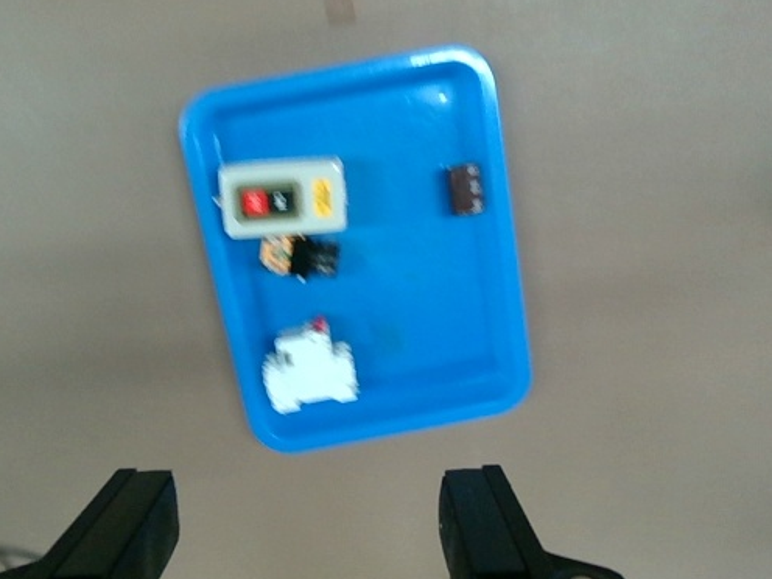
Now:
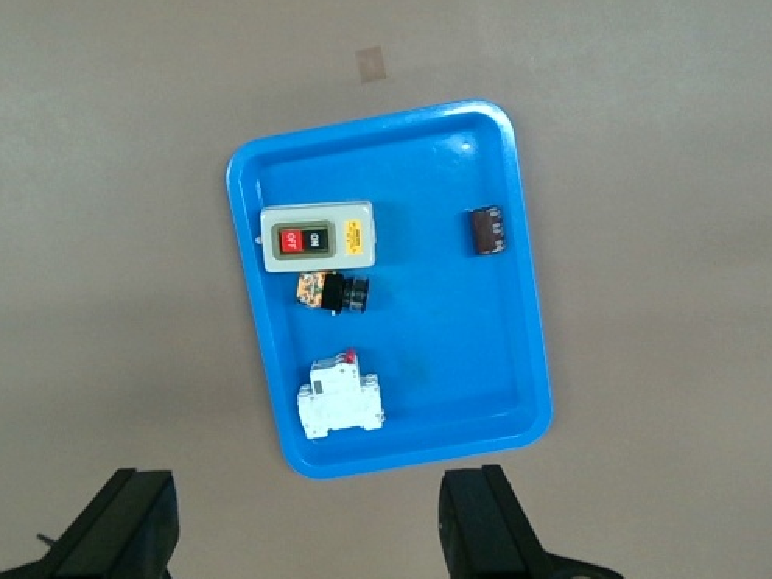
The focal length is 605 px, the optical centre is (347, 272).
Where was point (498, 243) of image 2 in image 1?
[476, 203]
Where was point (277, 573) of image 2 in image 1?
[247, 548]
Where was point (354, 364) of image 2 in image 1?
[324, 334]
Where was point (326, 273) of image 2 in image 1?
[294, 238]
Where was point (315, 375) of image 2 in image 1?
[282, 346]
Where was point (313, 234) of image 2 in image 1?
[279, 195]
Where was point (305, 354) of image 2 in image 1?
[272, 320]
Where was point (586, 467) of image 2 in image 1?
[562, 432]
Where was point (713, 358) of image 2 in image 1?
[692, 319]
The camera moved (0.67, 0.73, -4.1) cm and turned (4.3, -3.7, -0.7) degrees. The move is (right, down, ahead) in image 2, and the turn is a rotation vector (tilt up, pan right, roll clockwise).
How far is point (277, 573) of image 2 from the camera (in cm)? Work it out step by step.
In image 1: (247, 548)
Lens distortion: small
With the camera's turn undone = (247, 548) rotated by (-4.3, 3.7, 0.7) degrees = (280, 601)
Disparity in y = 601 - 573 = 28 px
Pixels from centre = 601 - 272 = 329 px
Depth = (focal length * move down - pixels from centre * move ahead) / disparity = (605 * 0.73 - 329 * (-4.1)) / 28 = (441.65 - (-1348.9)) / 28 = 1790.55 / 28 = 63.9 cm
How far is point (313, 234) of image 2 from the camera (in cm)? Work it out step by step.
In image 1: (279, 195)
Lens distortion: small
With the camera's turn undone = (279, 195) rotated by (-4.3, 3.7, 0.7) degrees = (319, 240)
Disparity in x = 319 - 313 = 6 px, too small to triangulate
Depth by eye: about 53.2 cm
